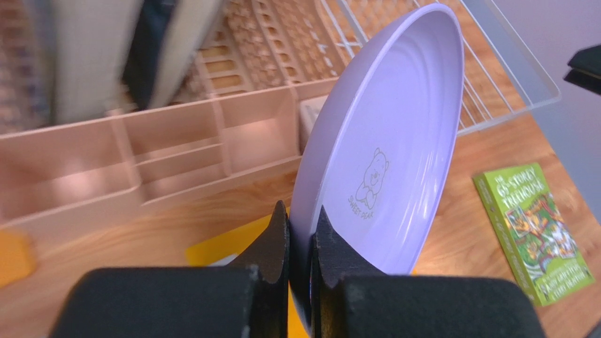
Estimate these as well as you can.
Q1. what is distance of the spot at [584, 59] to the camera
Reply in plain English.
A1. Maybe 24.6 cm.

Q2. Find the lavender plate and give the pixel. It may not be in the frame, in which case answer "skip".
A2. [385, 141]

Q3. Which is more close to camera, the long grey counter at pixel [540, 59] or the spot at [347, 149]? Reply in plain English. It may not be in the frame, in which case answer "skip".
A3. skip

